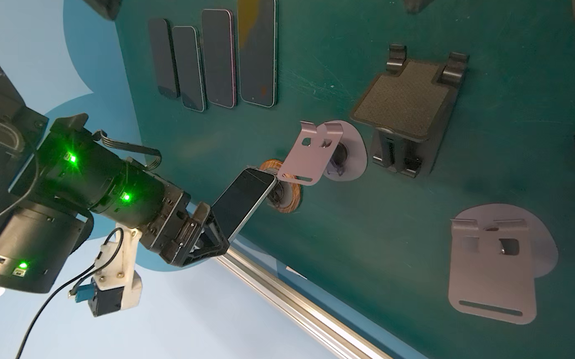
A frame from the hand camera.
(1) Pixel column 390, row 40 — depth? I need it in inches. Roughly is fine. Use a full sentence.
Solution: The range from the camera to pixel column 390, row 40 is 12 in.
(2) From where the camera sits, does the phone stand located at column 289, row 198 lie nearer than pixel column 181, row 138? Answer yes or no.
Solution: yes
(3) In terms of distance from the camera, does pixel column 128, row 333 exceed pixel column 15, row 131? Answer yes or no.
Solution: yes
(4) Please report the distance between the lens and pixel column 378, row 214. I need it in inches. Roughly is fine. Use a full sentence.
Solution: Pixel column 378, row 214 sits 16 in from the camera.
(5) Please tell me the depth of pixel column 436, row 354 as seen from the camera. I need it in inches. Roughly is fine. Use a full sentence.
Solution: The depth of pixel column 436, row 354 is 17 in.
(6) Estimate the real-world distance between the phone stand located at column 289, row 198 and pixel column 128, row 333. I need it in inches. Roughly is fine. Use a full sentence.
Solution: Between the phone stand located at column 289, row 198 and pixel column 128, row 333, the distance is 13 in.
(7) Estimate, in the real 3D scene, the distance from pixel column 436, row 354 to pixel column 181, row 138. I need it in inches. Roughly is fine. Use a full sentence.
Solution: The vector from pixel column 436, row 354 to pixel column 181, row 138 has a length of 24 in.
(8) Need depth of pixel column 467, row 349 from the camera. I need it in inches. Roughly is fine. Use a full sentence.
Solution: From where the picture was taken, pixel column 467, row 349 is about 16 in away.
